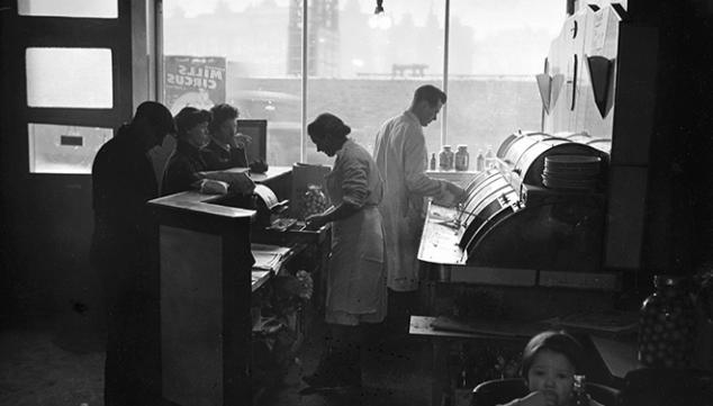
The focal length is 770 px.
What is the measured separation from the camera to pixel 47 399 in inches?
193

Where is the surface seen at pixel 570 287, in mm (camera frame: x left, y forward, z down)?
(-1065, 3828, 419)

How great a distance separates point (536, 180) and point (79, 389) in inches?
129

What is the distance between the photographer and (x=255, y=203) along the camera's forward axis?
16.3 feet

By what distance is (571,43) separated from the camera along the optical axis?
19.0 feet

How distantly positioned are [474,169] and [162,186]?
11.2 ft

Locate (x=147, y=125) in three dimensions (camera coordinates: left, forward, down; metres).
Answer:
(1.18, 4.37, -0.44)

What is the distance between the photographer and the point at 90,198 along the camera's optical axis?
21.5ft

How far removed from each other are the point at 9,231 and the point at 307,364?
113 inches

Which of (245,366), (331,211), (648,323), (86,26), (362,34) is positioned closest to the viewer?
(648,323)

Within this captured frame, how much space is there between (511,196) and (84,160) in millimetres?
3839

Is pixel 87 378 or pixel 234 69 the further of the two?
pixel 234 69

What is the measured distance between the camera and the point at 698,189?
12.6 feet

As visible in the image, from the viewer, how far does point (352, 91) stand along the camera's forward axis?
7.47m

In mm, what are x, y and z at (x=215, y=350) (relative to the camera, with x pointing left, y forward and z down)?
(666, 3635, 695)

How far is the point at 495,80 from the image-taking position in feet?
23.9

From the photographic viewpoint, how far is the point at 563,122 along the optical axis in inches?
232

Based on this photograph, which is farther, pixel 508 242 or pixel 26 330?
pixel 26 330

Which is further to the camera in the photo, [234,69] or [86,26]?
[234,69]

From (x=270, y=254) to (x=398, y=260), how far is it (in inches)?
67.5

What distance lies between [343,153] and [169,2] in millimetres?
3323

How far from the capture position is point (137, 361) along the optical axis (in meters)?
4.32

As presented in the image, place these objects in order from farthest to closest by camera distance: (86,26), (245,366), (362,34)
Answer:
(362,34) > (86,26) > (245,366)
